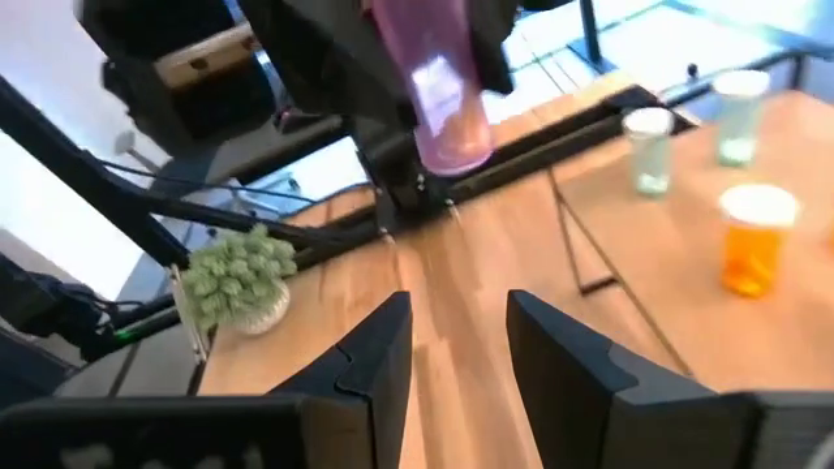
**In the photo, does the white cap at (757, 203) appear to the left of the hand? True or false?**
false

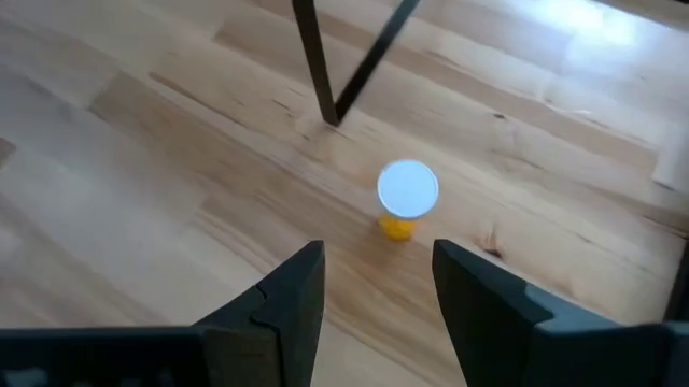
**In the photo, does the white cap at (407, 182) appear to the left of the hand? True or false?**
false

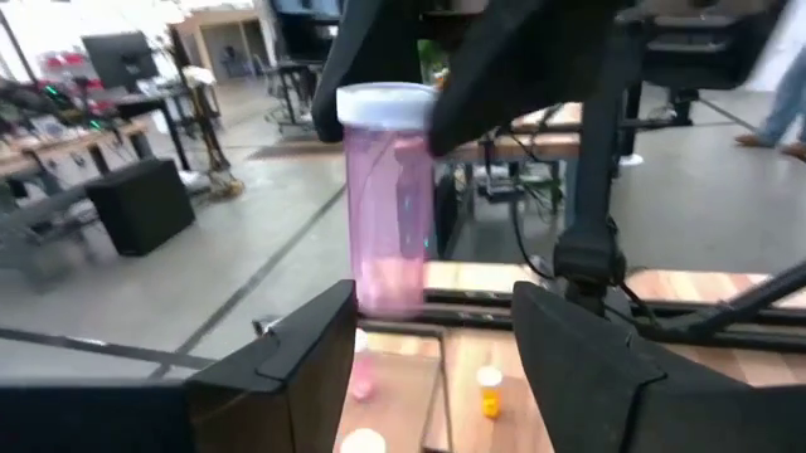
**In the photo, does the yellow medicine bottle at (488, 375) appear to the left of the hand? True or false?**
false

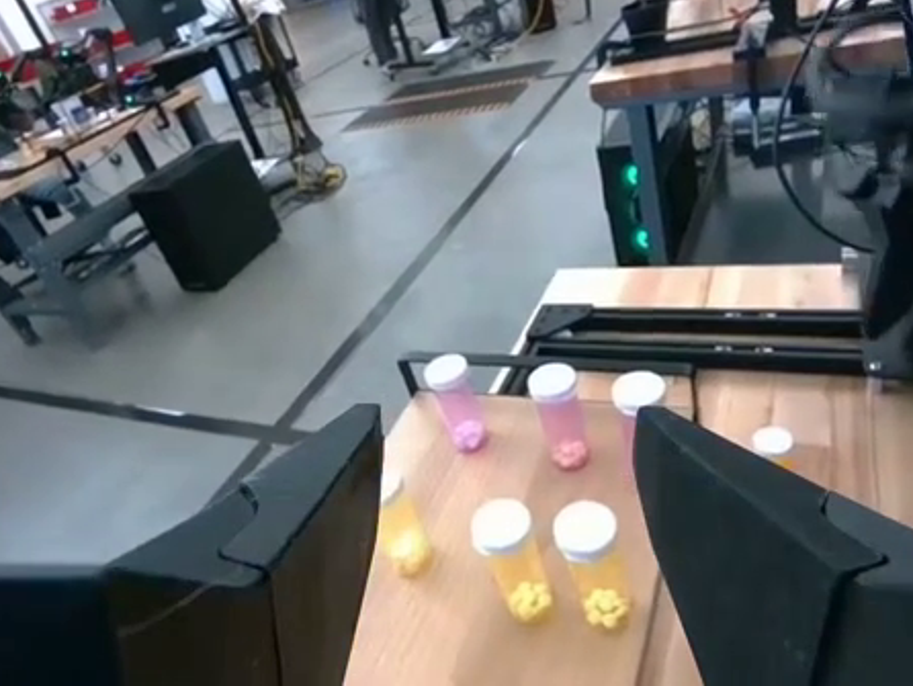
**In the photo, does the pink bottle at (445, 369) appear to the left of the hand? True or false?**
true

